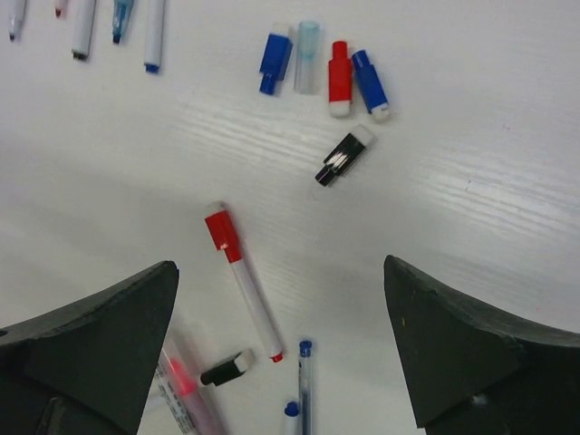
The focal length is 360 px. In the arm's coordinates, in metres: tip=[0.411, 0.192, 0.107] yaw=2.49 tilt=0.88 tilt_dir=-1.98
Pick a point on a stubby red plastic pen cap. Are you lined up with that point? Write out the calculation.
Stubby red plastic pen cap: pixel (339, 65)
Spot straight below the gripper: (319, 247)
Error right in the picture ≈ 0.017 m
Error up in the picture ≈ 0.103 m
Picture right, in the arm's axes = (cos(yaw), sin(yaw)) = (cos(2.49), sin(2.49)) = (-0.795, 0.606)
Picture up, in the arm's axes = (-sin(yaw), cos(yaw)) = (-0.606, -0.795)
Move = error right · picture right + error up · picture up = 0.017 · (-0.795, 0.606) + 0.103 · (-0.606, -0.795) = (-0.076, -0.072) m
Goal = tip + move = (0.411, 0.192) + (-0.076, -0.072) = (0.335, 0.120) m
Distance to move = √((-0.076)² + (-0.072)²) = 0.105 m
Lined up (within 0.02 m)? 0.105 ≥ 0.02, so no
